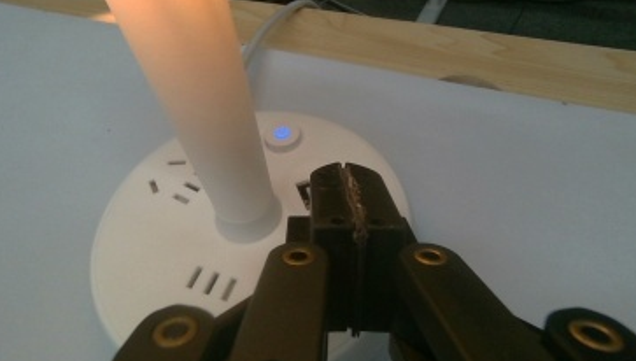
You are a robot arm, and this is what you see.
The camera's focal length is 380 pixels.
Query: Depth estimate for the spot at pixel x=141, y=249, please. Answer in cm.
Result: About 13.2 centimeters
Query: Identify whichever of the white stem at x=197, y=99 and the small button at x=282, y=132 lies farther from the camera.
Result: The small button
Query: What's the z-distance of the spot at pixel x=205, y=198 from the camera, in cm?
Result: About 14.4 centimeters
Query: depth from camera for the spot at pixel x=282, y=179
Answer in cm.
Result: About 14.8 centimeters
Query: If I'm looking through this camera, how far away is the spot at pixel x=272, y=268, in cm?
Result: About 6.8 centimeters
Query: distance camera the spot at pixel x=46, y=319
Answer in cm.
Result: About 14.7 centimeters
Query: Estimate the real-world distance between the small button at x=282, y=132 and the white stem at x=197, y=99. Answer in cm.
Result: About 7.7 centimeters
Query: How far are the spot at pixel x=51, y=333 and the spot at pixel x=282, y=179 from each other, in cm?
Result: About 10.8 centimeters
